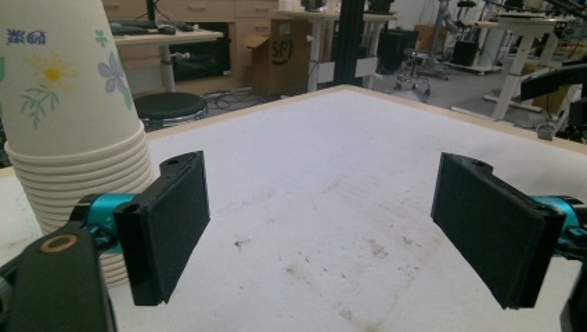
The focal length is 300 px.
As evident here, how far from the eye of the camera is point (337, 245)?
254mm

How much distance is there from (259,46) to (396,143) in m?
2.418

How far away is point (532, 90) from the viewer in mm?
351

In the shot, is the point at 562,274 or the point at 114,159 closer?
the point at 114,159

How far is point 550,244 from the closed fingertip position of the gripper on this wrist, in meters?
0.068

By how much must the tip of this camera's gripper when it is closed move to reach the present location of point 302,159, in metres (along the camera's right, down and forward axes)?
(0.002, -0.015, 0.271)

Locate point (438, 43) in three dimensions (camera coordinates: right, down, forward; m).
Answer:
(2.084, -1.767, 4.311)

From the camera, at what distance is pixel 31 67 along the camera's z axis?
0.141 meters

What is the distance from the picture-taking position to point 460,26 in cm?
461.8

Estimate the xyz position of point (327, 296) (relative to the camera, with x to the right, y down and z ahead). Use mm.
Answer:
(24, 91, 209)

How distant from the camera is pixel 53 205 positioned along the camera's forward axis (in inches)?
6.76

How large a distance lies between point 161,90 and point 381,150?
1.919 metres

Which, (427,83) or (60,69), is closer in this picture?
(60,69)

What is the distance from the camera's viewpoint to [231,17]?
2679 mm

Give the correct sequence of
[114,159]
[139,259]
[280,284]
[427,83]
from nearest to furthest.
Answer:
[139,259] → [114,159] → [280,284] → [427,83]

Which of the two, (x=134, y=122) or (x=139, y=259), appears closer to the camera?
(x=139, y=259)

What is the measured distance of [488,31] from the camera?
4440 mm

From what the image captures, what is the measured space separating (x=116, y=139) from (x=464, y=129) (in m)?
0.526

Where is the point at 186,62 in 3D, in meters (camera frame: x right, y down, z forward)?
(-0.934, -0.896, 2.604)

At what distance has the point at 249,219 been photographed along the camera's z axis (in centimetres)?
27.9

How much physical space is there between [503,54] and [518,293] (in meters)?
6.230

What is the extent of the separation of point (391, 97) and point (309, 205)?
20.51 inches

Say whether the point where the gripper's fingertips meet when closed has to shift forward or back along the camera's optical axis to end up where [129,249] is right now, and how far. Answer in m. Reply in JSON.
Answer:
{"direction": "back", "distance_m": 0.048}

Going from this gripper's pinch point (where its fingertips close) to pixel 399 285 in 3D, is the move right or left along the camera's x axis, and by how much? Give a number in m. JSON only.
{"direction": "right", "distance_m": 0.068}

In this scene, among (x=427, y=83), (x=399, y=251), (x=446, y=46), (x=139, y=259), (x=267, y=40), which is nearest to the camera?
(x=139, y=259)

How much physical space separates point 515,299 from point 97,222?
3.97 inches

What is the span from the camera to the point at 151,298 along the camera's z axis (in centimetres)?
6.9
